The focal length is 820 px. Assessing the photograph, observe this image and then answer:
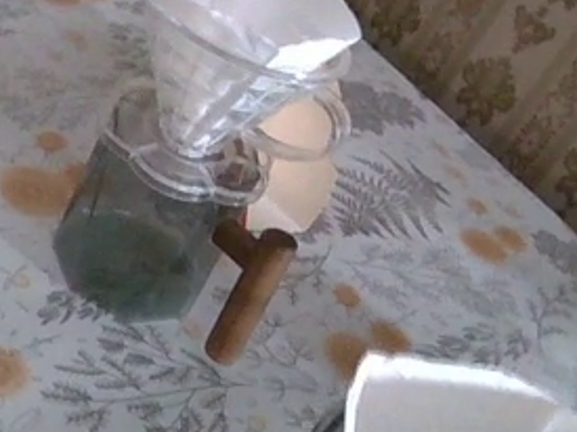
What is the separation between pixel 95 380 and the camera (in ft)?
1.322

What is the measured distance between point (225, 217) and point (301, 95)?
7.8 centimetres

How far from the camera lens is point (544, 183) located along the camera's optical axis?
2.818 ft

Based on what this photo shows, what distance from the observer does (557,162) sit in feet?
2.781

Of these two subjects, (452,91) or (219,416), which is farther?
(452,91)

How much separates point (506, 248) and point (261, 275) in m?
0.349

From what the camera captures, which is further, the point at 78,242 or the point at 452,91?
the point at 452,91

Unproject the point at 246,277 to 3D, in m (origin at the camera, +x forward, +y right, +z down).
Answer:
(0.407, -0.022, 0.031)

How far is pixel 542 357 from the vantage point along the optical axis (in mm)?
600

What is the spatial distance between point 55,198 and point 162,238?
11.4cm

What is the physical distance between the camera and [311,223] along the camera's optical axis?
1.904ft

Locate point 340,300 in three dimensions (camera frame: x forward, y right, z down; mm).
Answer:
(544, 33, 56)

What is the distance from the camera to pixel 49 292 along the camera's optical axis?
433 millimetres

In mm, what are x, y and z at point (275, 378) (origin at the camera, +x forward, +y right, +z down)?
(464, -8, 92)

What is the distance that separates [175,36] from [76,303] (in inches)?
6.50

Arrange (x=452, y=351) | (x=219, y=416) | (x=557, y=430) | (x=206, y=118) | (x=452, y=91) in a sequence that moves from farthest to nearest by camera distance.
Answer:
(x=452, y=91) → (x=452, y=351) → (x=219, y=416) → (x=206, y=118) → (x=557, y=430)

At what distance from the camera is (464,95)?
907mm

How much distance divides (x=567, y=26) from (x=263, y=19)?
0.513m

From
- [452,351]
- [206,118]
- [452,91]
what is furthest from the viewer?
[452,91]

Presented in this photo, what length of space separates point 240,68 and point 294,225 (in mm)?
232

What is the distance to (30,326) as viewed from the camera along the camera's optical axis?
1.341ft

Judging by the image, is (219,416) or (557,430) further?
(219,416)

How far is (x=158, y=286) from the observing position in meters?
0.438
